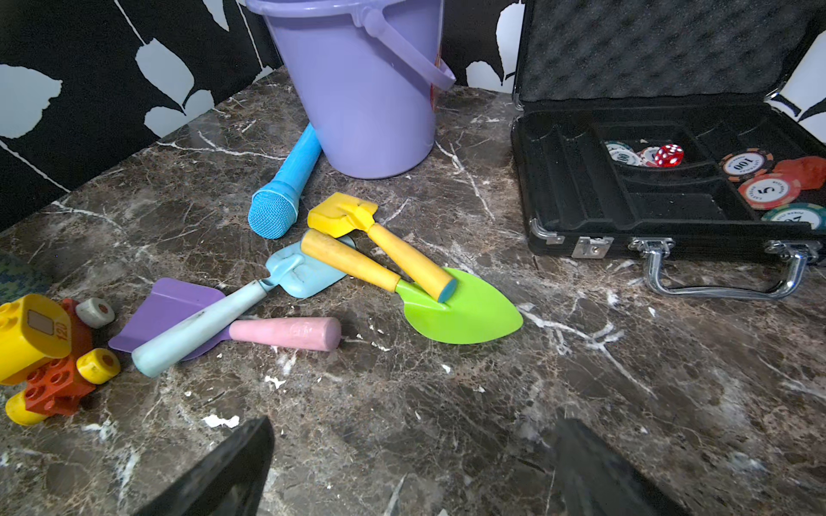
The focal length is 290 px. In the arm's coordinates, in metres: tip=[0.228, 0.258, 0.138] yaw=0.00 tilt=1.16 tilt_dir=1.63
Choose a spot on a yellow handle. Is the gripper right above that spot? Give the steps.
Yellow handle: at (319, 246)
Where the gripper would land: (432, 477)
Gap right in the picture ≈ -0.100 m
Gap up in the picture ≈ 0.168 m
Picture right, in the arm's axes = (cos(yaw), sin(yaw)) = (cos(0.00), sin(0.00)) = (1.000, 0.000)
Picture up, in the arm's axes = (-sin(yaw), cos(yaw)) = (0.000, 1.000)
Move = gap right · picture right + gap up · picture up = -0.100 · (1.000, 0.000) + 0.168 · (0.000, 1.000) = (-0.100, 0.168) m
Goal = tip + move = (0.228, 0.258) + (-0.100, 0.168) = (0.128, 0.426) m
Distance to move = √((-0.100)² + 0.168²) = 0.196 m
Lined up (within 0.02 m)? 0.196 ≥ 0.02, so no
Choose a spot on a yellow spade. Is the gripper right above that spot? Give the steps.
Yellow spade: at (342, 213)
Where the gripper would land: (432, 477)
Gap right in the picture ≈ -0.087 m
Gap up in the picture ≈ 0.216 m
Picture right, in the arm's axes = (cos(yaw), sin(yaw)) = (cos(0.00), sin(0.00)) = (1.000, 0.000)
Picture up, in the arm's axes = (-sin(yaw), cos(yaw)) = (0.000, 1.000)
Move = gap right · picture right + gap up · picture up = -0.087 · (1.000, 0.000) + 0.216 · (0.000, 1.000) = (-0.087, 0.216) m
Goal = tip + move = (0.228, 0.258) + (-0.087, 0.216) = (0.141, 0.474) m
Distance to move = √((-0.087)² + 0.216²) = 0.233 m
Lined up (within 0.02 m)? 0.233 ≥ 0.02, so no
